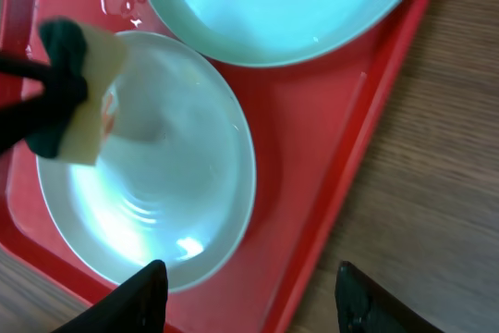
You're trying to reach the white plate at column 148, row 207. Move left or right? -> left
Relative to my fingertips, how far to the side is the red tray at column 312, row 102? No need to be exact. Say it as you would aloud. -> four centimetres right
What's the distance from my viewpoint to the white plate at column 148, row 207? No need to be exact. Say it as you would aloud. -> twenty-three centimetres
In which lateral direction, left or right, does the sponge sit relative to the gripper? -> left
